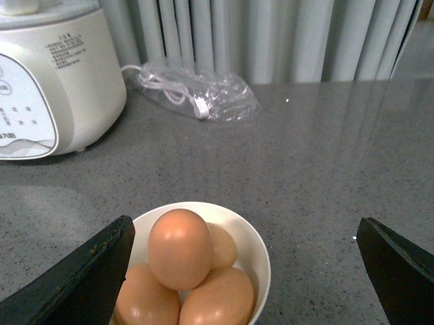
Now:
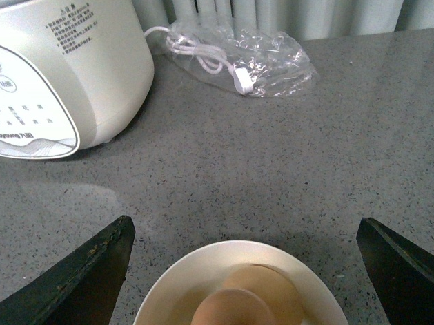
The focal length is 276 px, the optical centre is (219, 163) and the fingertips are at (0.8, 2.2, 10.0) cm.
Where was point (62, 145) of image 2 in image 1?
[41, 146]
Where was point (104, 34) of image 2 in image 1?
[89, 59]
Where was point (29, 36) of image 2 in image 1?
[30, 52]
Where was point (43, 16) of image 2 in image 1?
[44, 39]
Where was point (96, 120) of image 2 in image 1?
[75, 127]
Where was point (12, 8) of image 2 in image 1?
[20, 30]
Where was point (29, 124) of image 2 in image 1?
[14, 124]
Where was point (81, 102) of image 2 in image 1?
[64, 109]
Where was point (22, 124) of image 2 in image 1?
[8, 125]
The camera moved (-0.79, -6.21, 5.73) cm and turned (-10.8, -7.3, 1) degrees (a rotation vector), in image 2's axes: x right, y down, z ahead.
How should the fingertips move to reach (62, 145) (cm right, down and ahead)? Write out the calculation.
Match in image 1: (41, 146)
Lens distortion: small
With the camera's turn undone = (41, 146) rotated by (10.8, 7.3, -1) degrees = (83, 98)
Disparity in y = 98 - 145 = -47 px
Pixels from centre = 98 - 163 = -65 px
Depth = (focal length × move down - pixels from centre × move ahead) / disparity = (276 × (-6.21) - (-65) × 5.73) / (-47) = (-1713.96 - (-372.45)) / (-47) = -1341.51 / (-47) = 28.5 cm
Right of the camera ≈ -16.4 cm
Down from the camera ≈ -1.8 cm
Offset = (right, down, depth) - fingertips = (-16.4, -1.8, 28.5) - (0.8, 2.2, 10.0) = (-17.2, -4.0, 18.5) cm
Is that point where the fingertips would close? no
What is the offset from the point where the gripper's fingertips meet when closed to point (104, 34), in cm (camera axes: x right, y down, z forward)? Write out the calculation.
Match in image 1: (89, 59)
Lens distortion: small
With the camera's turn undone = (89, 59) rotated by (10.8, 7.3, -1) degrees = (118, 4)
Disparity in y = 4 - 34 = -30 px
Pixels from centre = 4 - 163 = -159 px
Depth = (focal length × move down - pixels from centre × move ahead) / disparity = (276 × (-6.21) - (-159) × 5.73) / (-30) = (-1713.96 - (-911.07)) / (-30) = -802.89 / (-30) = 26.8 cm
Right of the camera ≈ -11.3 cm
Down from the camera ≈ -12.7 cm
Offset = (right, down, depth) - fingertips = (-11.3, -12.7, 26.8) - (0.8, 2.2, 10.0) = (-12.1, -14.9, 16.8) cm
Is that point where the fingertips would close? no
